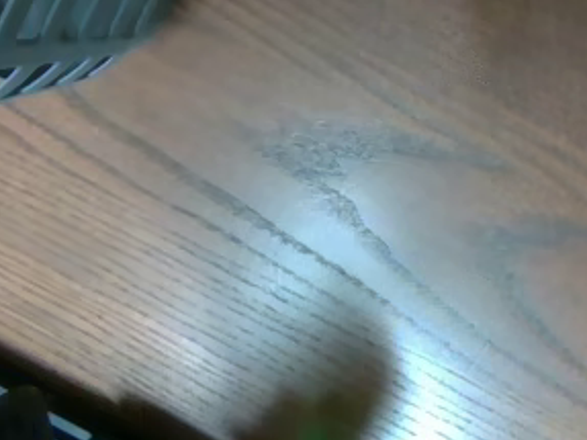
In this image, the depth of point x=13, y=279 is roughly 36 centimetres.
From the viewpoint of this photo, point x=495, y=29 is 28 centimetres away.
The segment joining point x=393, y=142 and point x=557, y=164 has a length of 7 centimetres.
Between point x=557, y=164 and point x=313, y=336, the one closer to the camera is point x=557, y=164.
Point x=393, y=142 lies at roughly 30 centimetres from the camera.
